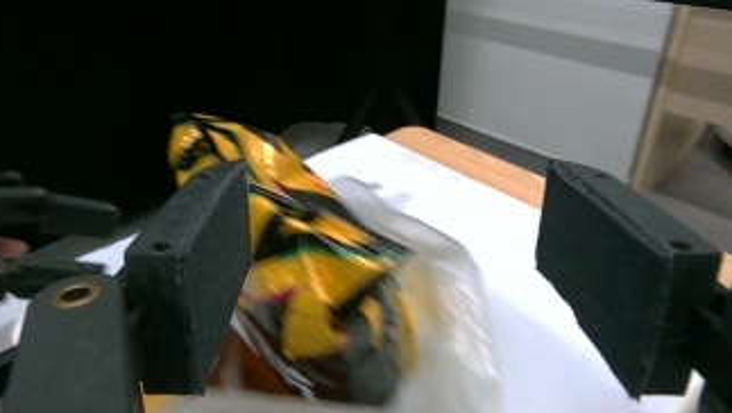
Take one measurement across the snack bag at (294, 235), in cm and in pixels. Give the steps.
Real span ≈ 13.0 cm
Endpoints: (275, 138), (328, 398)
Apparent span = √((328 - 275)² + (398 - 138)²) = 265 px
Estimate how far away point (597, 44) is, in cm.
135.7
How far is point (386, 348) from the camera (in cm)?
20.7
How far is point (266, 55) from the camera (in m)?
1.456
